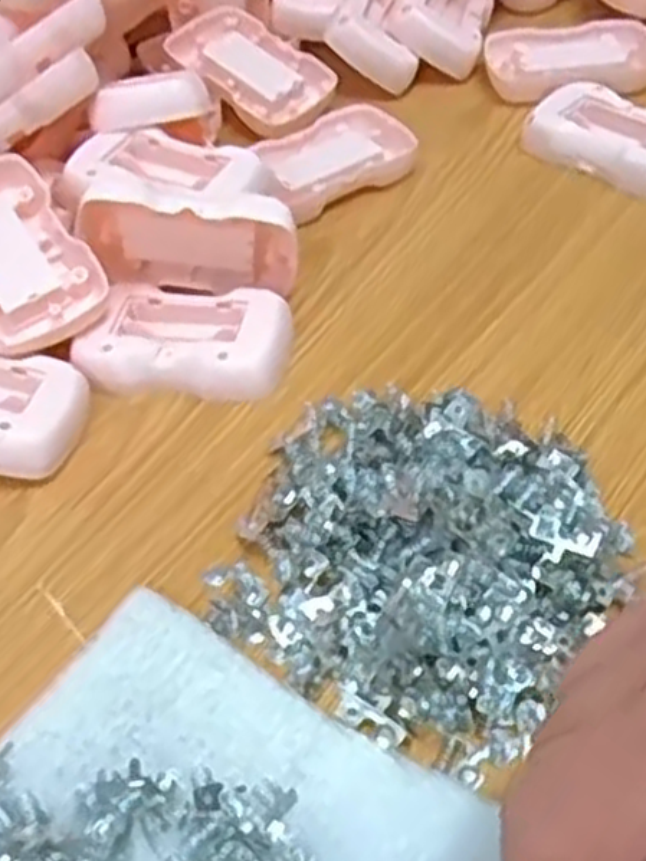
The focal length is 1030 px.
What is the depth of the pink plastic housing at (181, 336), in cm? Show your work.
Endpoints: (73, 340), (291, 351)
Actual span ~ 8.8 cm
Span in pixels = sqrt((291 - 73)**2 + (351 - 340)**2) = 218 px
Distance = focal length * actual span / span in pixels = 1030 * 8.8 / 218 = 41.6 cm
